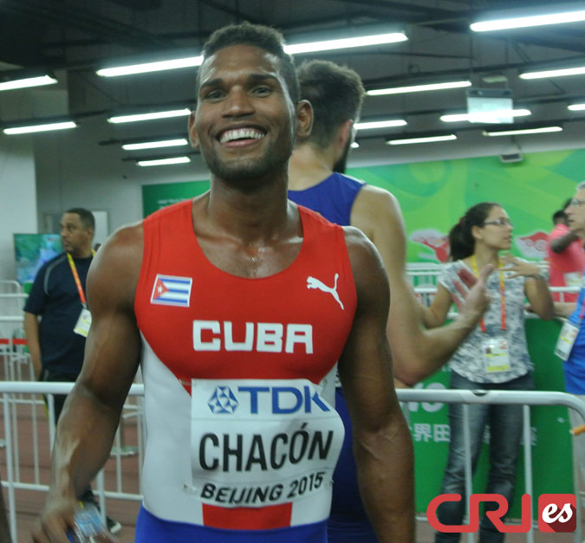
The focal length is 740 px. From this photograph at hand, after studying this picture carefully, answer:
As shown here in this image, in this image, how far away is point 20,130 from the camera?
47.3 feet

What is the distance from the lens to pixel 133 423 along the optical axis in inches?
259

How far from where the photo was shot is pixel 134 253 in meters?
1.43

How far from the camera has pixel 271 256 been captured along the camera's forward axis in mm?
1502

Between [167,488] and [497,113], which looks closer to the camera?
[167,488]

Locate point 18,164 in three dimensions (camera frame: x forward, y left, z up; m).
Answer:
(16.41, 6.08, 2.37)

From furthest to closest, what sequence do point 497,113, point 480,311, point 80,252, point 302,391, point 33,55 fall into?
point 33,55 > point 497,113 > point 80,252 > point 480,311 > point 302,391

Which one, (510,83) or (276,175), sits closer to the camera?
(276,175)

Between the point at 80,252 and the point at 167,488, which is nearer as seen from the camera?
the point at 167,488

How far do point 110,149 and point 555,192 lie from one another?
473 inches

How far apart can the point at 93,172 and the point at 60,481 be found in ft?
67.9

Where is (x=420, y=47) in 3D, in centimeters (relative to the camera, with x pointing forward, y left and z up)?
(1544, -268, 469)

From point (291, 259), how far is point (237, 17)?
13.0 metres

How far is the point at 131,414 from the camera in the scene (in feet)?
21.6

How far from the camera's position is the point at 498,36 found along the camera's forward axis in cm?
1320

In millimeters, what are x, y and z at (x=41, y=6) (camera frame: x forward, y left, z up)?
(10500, 3573, 3770)

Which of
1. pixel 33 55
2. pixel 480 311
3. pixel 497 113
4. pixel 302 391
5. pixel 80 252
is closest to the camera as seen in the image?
pixel 302 391

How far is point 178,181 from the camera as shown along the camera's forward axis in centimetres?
2058

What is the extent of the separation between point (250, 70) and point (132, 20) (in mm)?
13880

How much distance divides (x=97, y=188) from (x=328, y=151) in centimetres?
2000

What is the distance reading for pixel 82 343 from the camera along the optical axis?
4.59 meters

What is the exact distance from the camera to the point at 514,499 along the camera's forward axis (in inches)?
139

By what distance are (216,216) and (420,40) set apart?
14.9 meters
